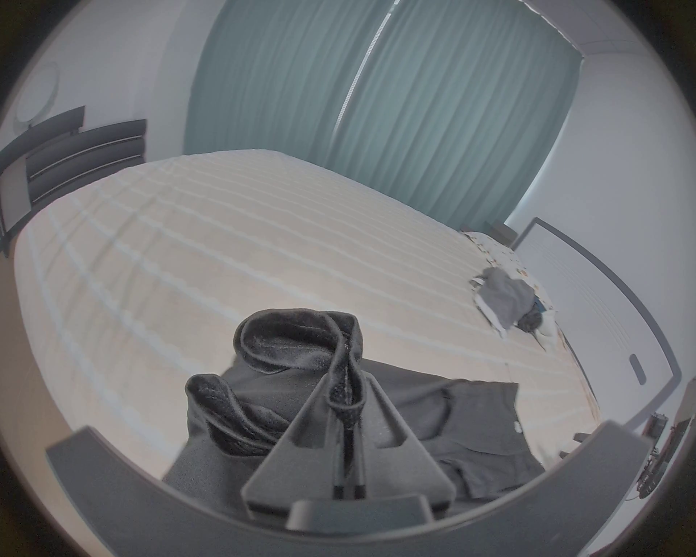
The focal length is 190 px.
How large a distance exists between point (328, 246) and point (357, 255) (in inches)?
2.65

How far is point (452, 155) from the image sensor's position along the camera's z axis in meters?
1.188

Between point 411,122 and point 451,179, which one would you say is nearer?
point 411,122

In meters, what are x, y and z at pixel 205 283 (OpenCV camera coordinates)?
(-0.189, 0.005, 0.214)

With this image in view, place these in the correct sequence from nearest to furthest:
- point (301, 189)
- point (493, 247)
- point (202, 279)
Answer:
point (202, 279) < point (301, 189) < point (493, 247)

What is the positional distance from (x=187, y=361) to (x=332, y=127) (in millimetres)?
1659

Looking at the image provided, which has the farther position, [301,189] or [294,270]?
[301,189]

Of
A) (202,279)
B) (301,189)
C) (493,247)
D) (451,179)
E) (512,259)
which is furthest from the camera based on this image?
(451,179)

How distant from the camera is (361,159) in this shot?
1.341m

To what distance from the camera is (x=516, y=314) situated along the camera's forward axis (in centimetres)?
39.9

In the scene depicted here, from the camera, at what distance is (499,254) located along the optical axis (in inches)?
36.16

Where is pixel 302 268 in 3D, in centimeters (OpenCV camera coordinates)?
(-7.5, -1.7, 31.1)

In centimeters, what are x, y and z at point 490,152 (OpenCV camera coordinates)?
(114.2, -100.9, 108.9)

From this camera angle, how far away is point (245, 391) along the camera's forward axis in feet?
0.455

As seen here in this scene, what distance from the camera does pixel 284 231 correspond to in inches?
14.63

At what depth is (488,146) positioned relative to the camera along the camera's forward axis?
1064 mm

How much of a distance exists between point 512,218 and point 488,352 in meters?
1.689

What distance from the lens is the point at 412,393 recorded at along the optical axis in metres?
0.196

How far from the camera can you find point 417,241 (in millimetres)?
654

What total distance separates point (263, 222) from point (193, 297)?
0.744 feet

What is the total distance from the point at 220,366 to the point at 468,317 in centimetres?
48.0

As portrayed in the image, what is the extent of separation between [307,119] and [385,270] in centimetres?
152.8
